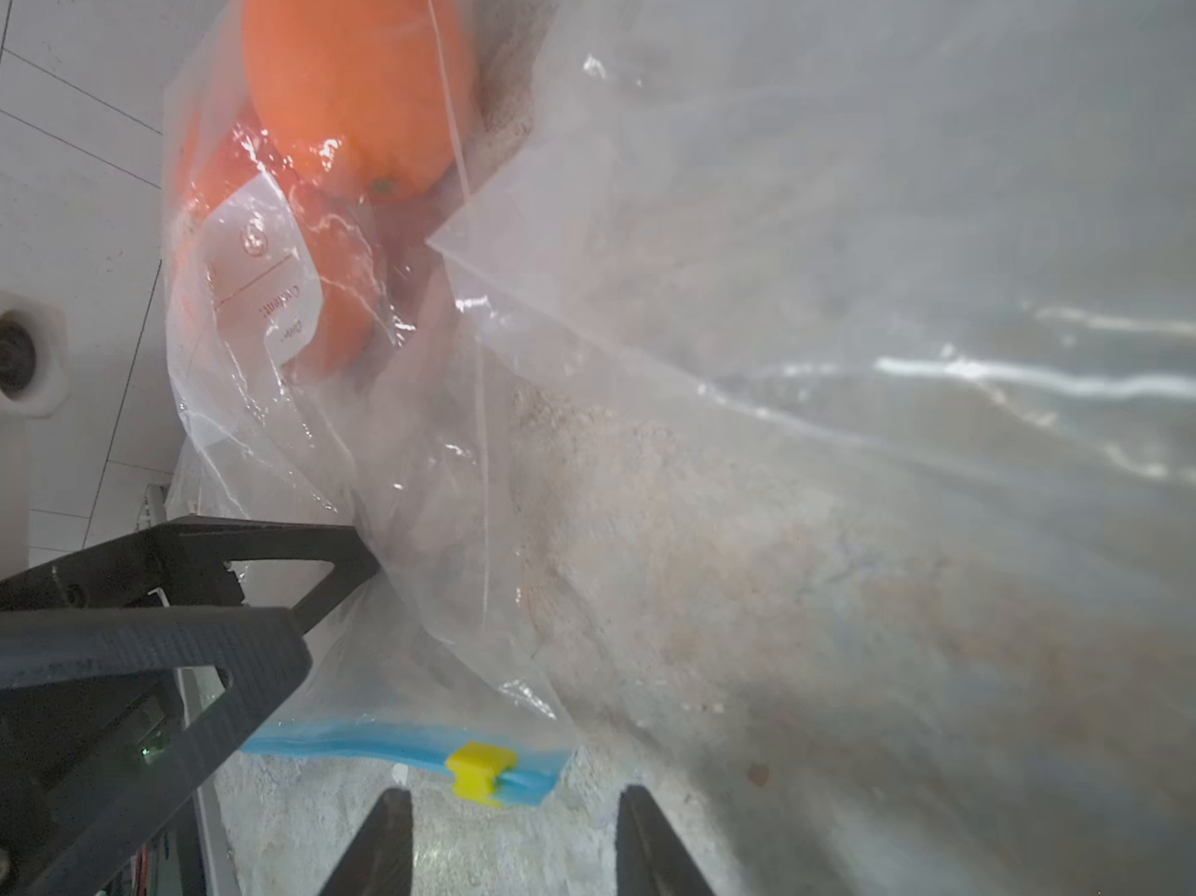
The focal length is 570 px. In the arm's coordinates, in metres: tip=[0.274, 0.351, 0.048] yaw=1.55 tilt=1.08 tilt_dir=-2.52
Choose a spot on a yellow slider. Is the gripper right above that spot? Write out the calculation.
Yellow slider: at (479, 773)
Going straight down, the gripper lands at: (656, 776)
Offset right in the image ≈ -0.029 m
Offset up in the image ≈ -0.001 m
Image right, in the arm's axes = (cos(yaw), sin(yaw)) = (cos(1.55), sin(1.55)) = (0.021, 1.000)
Image up, in the arm's axes = (-sin(yaw), cos(yaw)) = (-1.000, 0.021)
Move = offset right · image right + offset up · image up = -0.029 · (0.021, 1.000) + (-0.001) · (-1.000, 0.021) = (0.000, -0.029) m
New position = tip + move = (0.274, 0.351) + (0.000, -0.029) = (0.274, 0.322) m
Length of the move = √(0.000² + (-0.029)²) = 0.029 m
Lined up (within 0.02 m)? 0.029 ≥ 0.02, so no
